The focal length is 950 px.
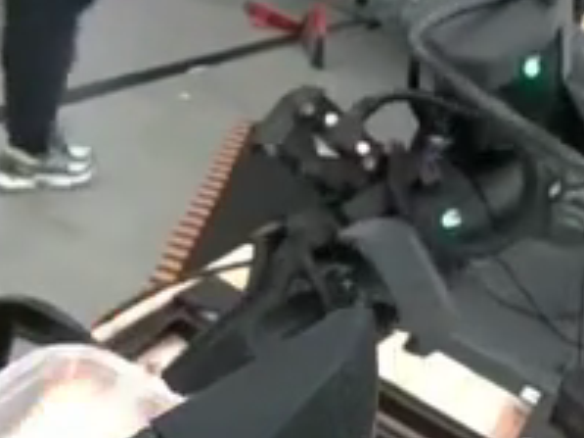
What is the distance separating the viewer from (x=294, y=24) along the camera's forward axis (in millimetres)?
4725

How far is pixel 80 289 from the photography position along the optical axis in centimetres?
248.1

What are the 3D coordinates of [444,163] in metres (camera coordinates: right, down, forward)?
(0.071, -0.026, 0.440)

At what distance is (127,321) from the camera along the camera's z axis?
32.74 inches

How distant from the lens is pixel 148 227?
9.226 feet

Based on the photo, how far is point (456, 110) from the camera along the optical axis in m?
0.419

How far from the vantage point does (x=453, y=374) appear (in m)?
0.953

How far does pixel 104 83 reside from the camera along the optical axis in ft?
11.476

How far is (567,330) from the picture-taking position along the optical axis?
272.9 centimetres

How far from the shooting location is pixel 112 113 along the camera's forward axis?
3.362m

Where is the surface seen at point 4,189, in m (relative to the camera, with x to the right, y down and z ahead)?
(-0.733, -0.081, 2.758)

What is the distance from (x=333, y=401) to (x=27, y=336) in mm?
715

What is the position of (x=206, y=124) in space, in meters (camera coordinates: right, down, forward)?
(-0.279, -0.333, 3.506)

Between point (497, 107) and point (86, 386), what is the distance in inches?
11.79

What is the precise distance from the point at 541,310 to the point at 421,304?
96.97 inches
